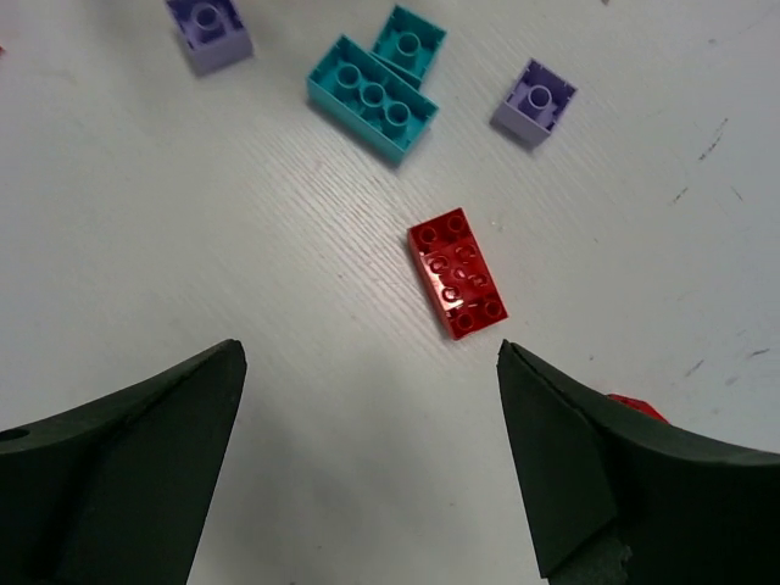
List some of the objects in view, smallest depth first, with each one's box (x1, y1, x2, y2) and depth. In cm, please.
1. purple toy brick: [167, 0, 252, 76]; 24.4 cm
2. teal toy brick: [307, 35, 438, 165]; 24.6 cm
3. red toy brick: [408, 208, 508, 340]; 25.0 cm
4. teal toy brick: [372, 6, 446, 89]; 25.4 cm
5. purple toy brick: [492, 60, 576, 147]; 26.2 cm

